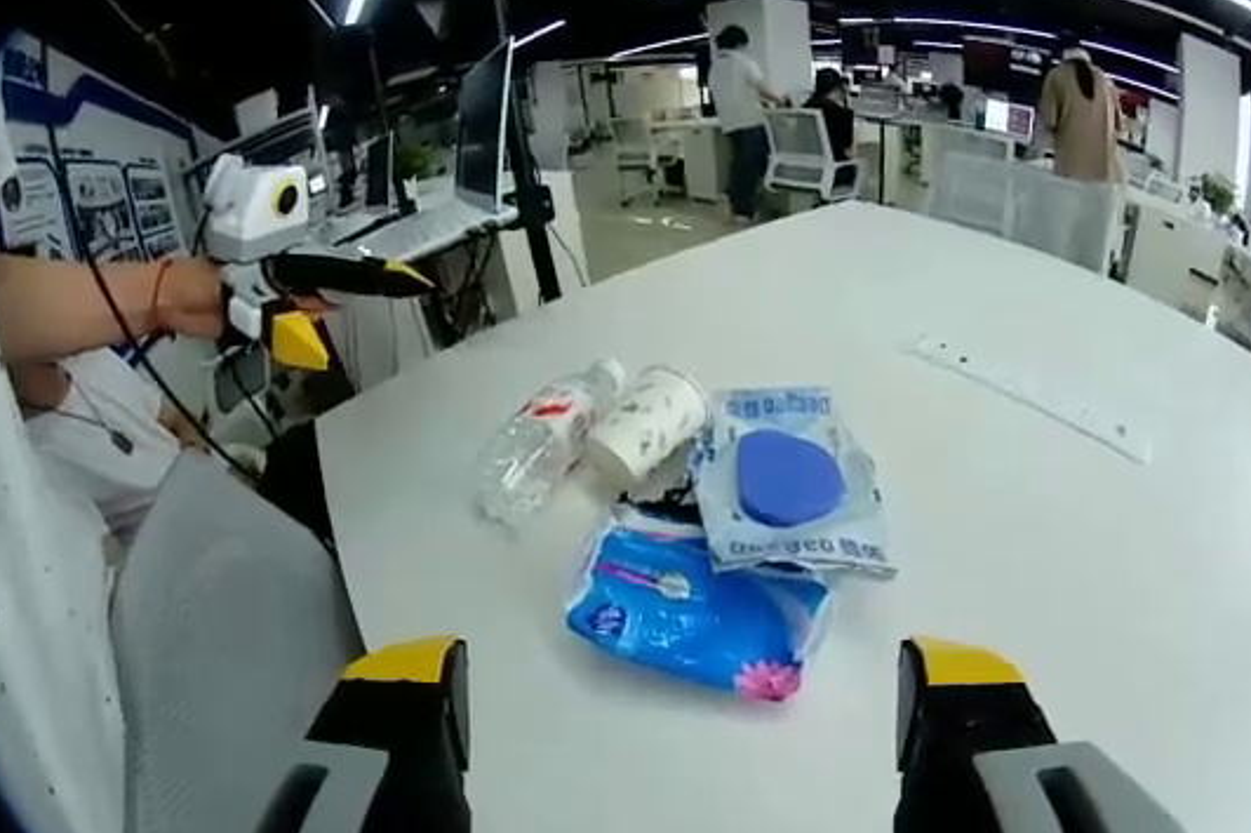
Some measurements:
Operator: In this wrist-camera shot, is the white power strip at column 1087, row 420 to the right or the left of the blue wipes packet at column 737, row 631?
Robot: right
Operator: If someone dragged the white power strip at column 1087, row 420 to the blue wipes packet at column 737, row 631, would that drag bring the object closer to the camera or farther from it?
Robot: closer
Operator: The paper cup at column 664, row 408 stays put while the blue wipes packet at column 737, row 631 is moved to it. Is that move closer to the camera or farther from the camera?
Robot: farther
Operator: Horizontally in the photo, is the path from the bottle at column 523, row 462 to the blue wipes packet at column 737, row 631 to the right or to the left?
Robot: right
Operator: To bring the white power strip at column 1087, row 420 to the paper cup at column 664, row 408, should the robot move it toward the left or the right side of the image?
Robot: left
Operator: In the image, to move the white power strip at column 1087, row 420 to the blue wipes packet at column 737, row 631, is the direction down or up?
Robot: down
